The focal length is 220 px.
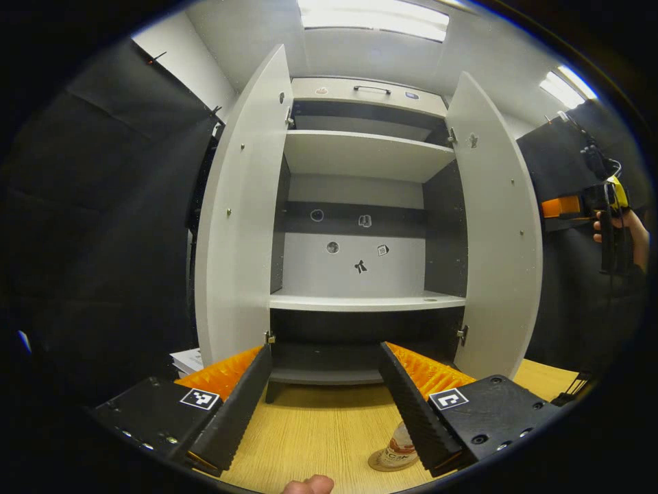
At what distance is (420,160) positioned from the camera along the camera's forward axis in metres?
0.563

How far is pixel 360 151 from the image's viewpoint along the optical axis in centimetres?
55.6

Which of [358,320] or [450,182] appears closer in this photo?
[450,182]

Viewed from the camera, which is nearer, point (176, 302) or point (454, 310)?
point (454, 310)

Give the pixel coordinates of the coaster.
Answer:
[375, 464]

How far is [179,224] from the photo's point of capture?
764 mm

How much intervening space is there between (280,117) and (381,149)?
0.285m

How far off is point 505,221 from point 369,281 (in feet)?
1.557

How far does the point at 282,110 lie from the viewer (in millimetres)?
410

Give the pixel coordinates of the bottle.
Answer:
(399,447)

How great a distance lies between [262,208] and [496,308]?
49.6 centimetres

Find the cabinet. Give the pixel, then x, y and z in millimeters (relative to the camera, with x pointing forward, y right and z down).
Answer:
[361,226], at (715, 108, -76)

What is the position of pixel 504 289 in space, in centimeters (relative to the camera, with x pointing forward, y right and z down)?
(31.6, 34.1, 9.1)

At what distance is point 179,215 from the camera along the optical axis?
76.0cm

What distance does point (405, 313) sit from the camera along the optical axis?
0.668 m

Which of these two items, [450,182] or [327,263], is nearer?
[450,182]

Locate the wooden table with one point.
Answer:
[314,433]

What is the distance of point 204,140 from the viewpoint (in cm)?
88.3

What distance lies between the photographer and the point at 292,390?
512mm

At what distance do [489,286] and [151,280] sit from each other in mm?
1012

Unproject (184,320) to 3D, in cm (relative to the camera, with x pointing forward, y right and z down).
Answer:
(74.3, -62.4, 35.7)
